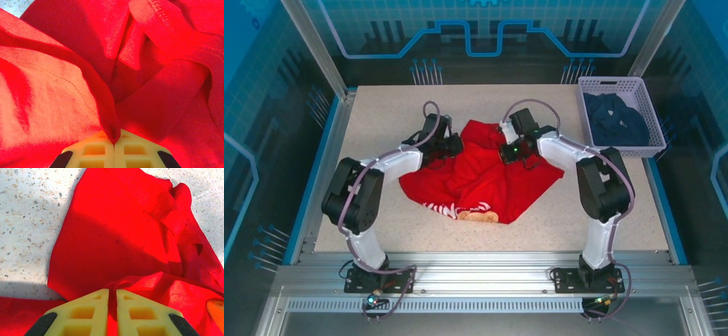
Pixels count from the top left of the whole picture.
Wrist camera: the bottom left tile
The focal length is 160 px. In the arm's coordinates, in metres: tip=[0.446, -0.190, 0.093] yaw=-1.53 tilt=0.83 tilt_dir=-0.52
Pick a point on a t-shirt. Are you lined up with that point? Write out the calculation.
T-shirt: pixel (114, 236)
Where the gripper would land, going straight down: (78, 287)
Error right in the picture: about 0.042 m
Error up in the picture: about 0.055 m
Picture right, in the arm's axes = (cos(yaw), sin(yaw)) = (cos(-1.53), sin(-1.53)) = (0.041, -0.999)
Picture up, in the arm's axes = (-sin(yaw), cos(yaw)) = (0.999, 0.041)
Move = error right * picture right + error up * picture up = 0.042 * (0.041, -0.999) + 0.055 * (0.999, 0.041) = (0.057, -0.040) m
Goal = tip + move = (0.446, -0.190) + (0.057, -0.040) = (0.503, -0.230) m
Length of the move = sqrt(0.057^2 + (-0.040)^2) = 0.070 m
Lined up (within 0.02 m)? 0.070 >= 0.02, so no
